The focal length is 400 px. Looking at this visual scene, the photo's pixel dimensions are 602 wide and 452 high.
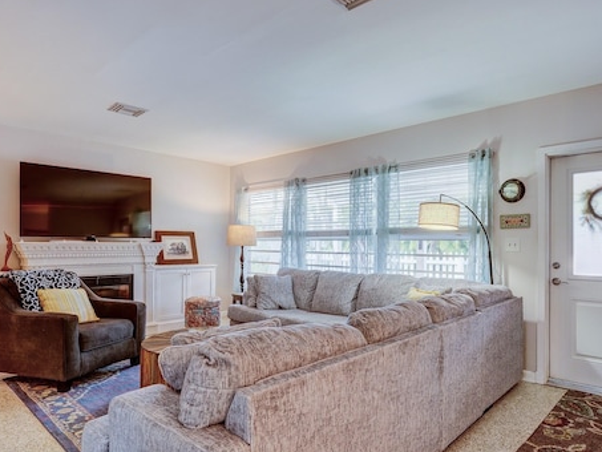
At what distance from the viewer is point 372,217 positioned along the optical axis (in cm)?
450

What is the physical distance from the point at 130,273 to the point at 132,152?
5.27 feet

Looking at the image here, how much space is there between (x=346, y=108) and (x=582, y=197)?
2.18m

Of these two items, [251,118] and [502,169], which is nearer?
[502,169]

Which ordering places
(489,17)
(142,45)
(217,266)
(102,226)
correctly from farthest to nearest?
(217,266), (102,226), (142,45), (489,17)

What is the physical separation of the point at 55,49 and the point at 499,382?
3.79 metres

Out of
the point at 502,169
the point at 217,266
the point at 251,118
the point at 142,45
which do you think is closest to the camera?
the point at 142,45

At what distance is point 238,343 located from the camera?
1.37 m

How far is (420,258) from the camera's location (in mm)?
4095

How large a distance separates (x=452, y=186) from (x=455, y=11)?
201 centimetres

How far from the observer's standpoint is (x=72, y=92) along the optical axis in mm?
3562

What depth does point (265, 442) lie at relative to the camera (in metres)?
1.21

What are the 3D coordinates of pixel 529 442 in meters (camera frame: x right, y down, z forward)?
(1.38, 1.30, 2.29)

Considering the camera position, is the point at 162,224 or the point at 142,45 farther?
the point at 162,224

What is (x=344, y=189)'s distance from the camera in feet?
15.9

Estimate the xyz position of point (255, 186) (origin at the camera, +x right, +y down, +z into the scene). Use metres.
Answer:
(-0.65, -0.58, 6.08)

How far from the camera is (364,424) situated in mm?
1580

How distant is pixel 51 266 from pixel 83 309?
3.67 feet

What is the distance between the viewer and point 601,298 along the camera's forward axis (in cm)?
301

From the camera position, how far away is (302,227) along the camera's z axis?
5.31m

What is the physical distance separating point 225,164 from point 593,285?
513cm

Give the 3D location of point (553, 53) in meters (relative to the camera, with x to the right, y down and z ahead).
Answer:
(1.69, -1.15, 2.55)

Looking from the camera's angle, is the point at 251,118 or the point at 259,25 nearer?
the point at 259,25
